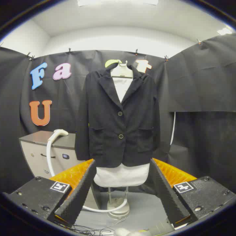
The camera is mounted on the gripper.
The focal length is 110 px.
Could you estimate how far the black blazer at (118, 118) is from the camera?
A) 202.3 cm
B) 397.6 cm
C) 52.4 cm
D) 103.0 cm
C)
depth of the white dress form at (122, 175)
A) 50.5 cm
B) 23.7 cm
A)
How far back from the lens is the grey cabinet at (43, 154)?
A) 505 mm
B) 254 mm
A)
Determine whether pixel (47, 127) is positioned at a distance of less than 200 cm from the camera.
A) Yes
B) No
A)
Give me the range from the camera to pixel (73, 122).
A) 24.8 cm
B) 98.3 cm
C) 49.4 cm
B)
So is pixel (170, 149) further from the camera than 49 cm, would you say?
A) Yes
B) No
A)
